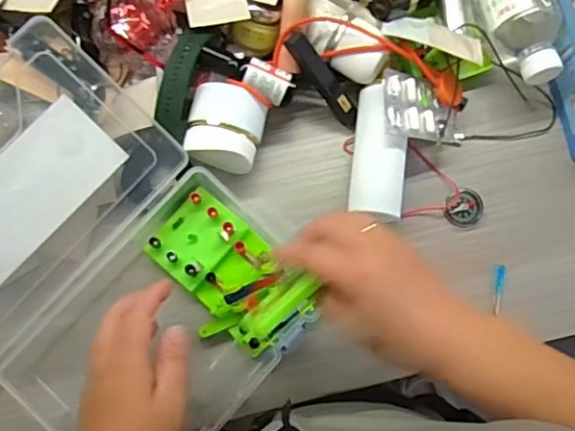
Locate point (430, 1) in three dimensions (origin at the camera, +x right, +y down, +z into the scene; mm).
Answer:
(129, -193, 536)

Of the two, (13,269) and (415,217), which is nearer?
(13,269)

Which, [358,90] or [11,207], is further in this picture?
[358,90]

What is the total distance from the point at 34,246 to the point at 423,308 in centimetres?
31.1

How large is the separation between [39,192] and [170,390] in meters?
0.197

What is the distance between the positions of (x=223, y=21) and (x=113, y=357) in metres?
0.279

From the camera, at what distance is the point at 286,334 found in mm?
473

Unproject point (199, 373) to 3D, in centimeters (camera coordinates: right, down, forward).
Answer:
(-7.2, 12.9, 48.7)

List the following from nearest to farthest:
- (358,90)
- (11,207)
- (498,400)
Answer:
(498,400)
(11,207)
(358,90)

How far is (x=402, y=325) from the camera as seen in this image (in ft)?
1.199

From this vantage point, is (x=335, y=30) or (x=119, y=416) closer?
(x=119, y=416)

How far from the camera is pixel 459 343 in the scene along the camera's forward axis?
36.3 centimetres

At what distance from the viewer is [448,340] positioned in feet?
1.192

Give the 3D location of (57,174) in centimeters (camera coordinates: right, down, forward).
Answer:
(-18.7, -3.3, 48.2)

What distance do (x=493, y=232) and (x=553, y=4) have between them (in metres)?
0.205

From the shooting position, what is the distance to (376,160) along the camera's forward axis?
509 mm

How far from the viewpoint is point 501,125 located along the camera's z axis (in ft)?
1.805

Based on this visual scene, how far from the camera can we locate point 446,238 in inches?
20.83

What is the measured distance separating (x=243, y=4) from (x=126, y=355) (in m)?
0.296

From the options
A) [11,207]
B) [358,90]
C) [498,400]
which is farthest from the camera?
[358,90]

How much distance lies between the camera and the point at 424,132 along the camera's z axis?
0.506m

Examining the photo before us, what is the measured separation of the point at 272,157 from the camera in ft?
1.819

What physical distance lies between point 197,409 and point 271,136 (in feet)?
0.835
